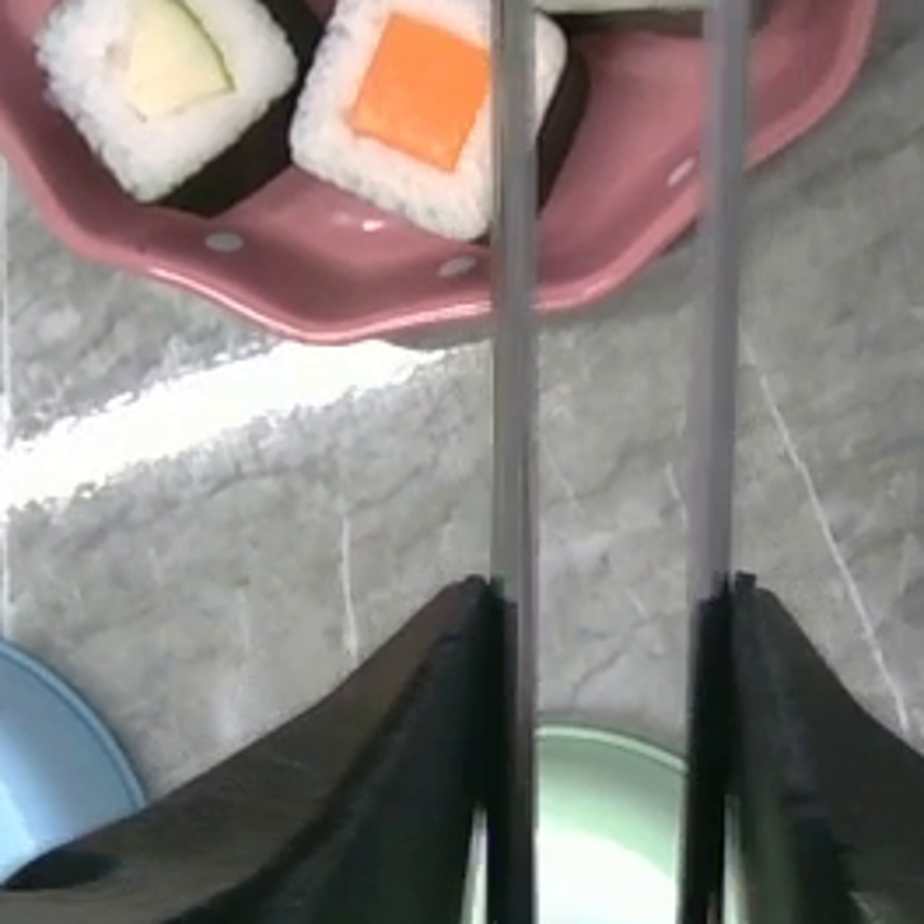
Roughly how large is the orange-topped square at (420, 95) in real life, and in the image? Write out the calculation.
Real span ~ 2.1 cm
Edge pixels: (398, 147), (449, 32)
Apparent span = sqrt((449 - 398)**2 + (147 - 32)**2) = 126 px
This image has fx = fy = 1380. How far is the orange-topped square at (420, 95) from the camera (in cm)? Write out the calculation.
Distance from the camera = focal length * real span / apparent span = 1380 * 2.1 / 126 = 23.0 cm
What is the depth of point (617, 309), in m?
0.256
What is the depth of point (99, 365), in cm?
27.7
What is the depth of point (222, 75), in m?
0.234
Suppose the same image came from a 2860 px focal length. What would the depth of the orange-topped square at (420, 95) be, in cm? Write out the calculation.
Distance from the camera = focal length * real span / apparent span = 2860 * 2.1 / 126 = 47.7 cm
